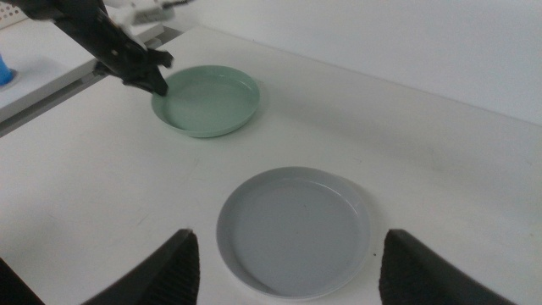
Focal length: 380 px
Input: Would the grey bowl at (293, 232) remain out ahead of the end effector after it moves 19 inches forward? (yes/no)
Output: No.
